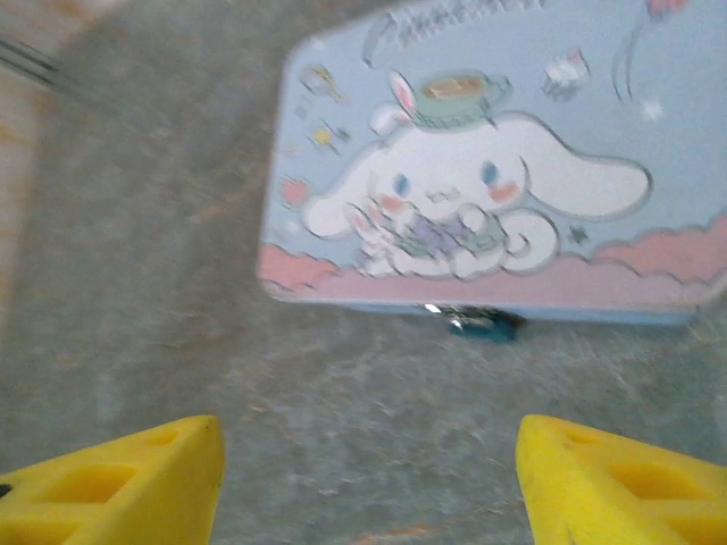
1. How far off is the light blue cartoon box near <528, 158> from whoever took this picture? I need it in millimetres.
About 147 mm
